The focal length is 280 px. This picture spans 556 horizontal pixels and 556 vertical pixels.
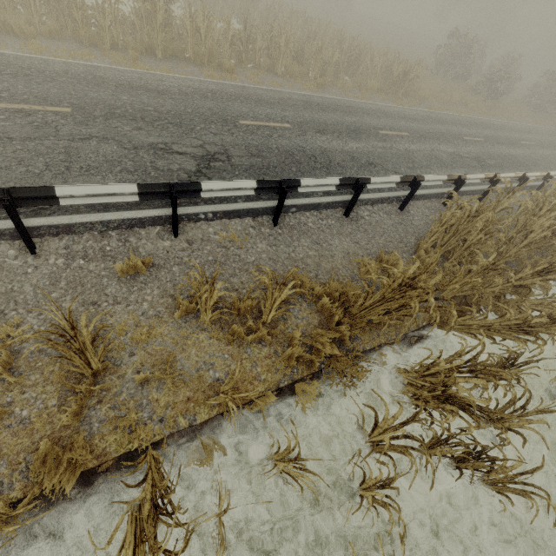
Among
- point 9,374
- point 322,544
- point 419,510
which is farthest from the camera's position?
point 419,510

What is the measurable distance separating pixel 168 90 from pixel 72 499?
9782 mm

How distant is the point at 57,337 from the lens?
3.45m

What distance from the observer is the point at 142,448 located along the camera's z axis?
10.3ft

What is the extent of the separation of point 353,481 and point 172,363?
2.81m

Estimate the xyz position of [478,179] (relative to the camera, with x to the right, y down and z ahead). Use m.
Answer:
(6.46, -3.18, 8.97)

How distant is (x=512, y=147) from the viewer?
14906 millimetres

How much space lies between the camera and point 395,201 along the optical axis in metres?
7.92

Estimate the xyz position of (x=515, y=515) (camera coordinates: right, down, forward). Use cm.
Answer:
(359, 359, 420)

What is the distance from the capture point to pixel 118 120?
6.54 meters

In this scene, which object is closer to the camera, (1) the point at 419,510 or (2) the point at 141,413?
(2) the point at 141,413

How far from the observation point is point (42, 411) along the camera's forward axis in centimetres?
295

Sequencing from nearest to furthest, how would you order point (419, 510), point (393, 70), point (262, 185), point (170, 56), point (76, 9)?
1. point (419, 510)
2. point (262, 185)
3. point (76, 9)
4. point (170, 56)
5. point (393, 70)

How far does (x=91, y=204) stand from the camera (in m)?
4.76

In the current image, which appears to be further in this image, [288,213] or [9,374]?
[288,213]

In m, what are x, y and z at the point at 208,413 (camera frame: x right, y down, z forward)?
(-0.88, 1.69, 3.48)

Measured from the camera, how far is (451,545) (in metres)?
3.76

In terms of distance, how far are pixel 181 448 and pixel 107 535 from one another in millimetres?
1025

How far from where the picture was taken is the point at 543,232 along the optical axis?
6.46 metres

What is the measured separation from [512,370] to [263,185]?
5.26 m

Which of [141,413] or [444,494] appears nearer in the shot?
[141,413]

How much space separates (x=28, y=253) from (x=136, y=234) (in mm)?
1460

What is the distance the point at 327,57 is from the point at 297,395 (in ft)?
61.5
